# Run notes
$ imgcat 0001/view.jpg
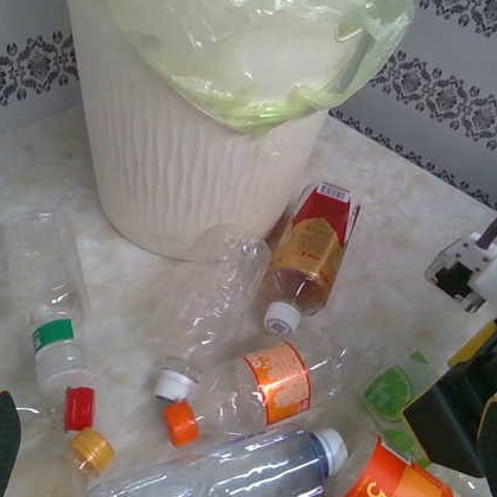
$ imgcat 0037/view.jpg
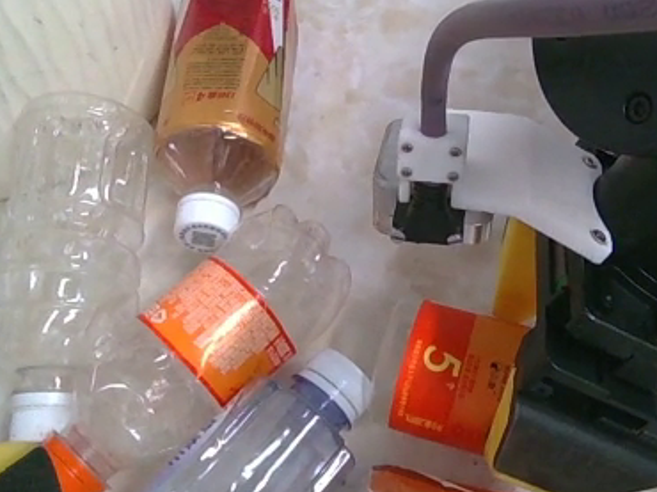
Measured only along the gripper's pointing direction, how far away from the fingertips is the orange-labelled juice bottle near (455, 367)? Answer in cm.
Around 15.3 centimetres.
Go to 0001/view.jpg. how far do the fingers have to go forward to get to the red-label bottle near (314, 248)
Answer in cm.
Around 32.8 centimetres.
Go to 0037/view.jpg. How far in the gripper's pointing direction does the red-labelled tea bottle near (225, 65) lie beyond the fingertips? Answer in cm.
Around 29.7 centimetres.
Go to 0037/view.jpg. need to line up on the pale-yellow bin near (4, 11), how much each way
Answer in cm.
17.6 centimetres left / 2.5 centimetres up.
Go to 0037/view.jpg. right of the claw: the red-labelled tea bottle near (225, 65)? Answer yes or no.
No.
